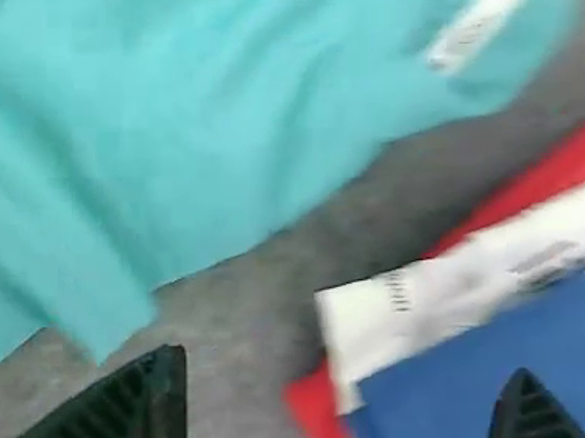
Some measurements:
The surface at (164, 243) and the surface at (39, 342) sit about 5.2 centimeters from each other.
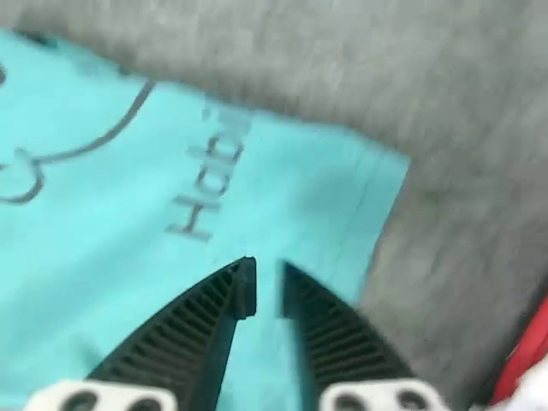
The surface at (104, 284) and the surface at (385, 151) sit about 14.1 centimeters from each other.
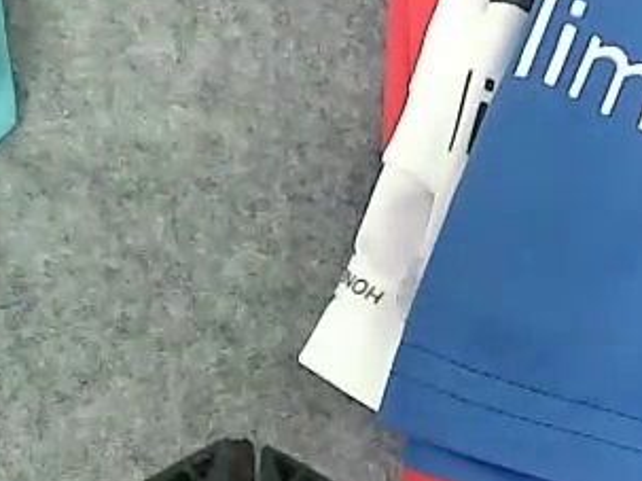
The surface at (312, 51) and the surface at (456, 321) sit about 9.2 centimeters from each other.
